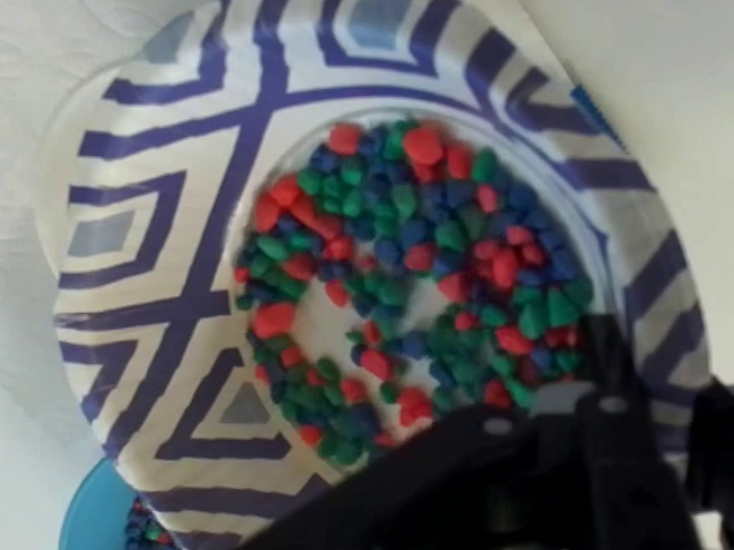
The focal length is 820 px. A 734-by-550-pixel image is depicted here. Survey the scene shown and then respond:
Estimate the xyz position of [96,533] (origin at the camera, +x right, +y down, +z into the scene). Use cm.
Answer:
(-10.5, 10.3, 33.8)

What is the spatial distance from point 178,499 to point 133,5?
19.8 cm

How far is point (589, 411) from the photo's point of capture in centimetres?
12.0

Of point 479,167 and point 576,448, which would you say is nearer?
point 576,448

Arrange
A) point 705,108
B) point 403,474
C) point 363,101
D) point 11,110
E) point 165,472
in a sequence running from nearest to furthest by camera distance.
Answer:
point 403,474 → point 363,101 → point 165,472 → point 705,108 → point 11,110

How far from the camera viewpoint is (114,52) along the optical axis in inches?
12.93

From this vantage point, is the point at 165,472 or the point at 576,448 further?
the point at 165,472

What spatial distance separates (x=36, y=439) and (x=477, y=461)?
0.337 meters

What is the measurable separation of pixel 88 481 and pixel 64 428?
0.275 feet

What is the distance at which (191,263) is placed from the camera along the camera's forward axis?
212 millimetres

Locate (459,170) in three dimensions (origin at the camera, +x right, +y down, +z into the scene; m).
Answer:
(0.022, -0.024, 0.190)

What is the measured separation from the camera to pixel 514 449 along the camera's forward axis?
115 millimetres

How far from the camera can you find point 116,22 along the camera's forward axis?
0.325 m

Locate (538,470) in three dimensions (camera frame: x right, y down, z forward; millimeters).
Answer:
(25, 29, 118)

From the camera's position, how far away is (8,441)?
404mm

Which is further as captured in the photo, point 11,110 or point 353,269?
point 11,110

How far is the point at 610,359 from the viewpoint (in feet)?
0.473

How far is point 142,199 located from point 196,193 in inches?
0.49

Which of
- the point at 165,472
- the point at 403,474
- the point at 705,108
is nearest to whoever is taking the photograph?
the point at 403,474

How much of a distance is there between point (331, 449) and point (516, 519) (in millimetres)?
105

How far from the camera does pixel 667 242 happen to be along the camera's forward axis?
0.453 feet

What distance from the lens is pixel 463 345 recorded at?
0.203 meters
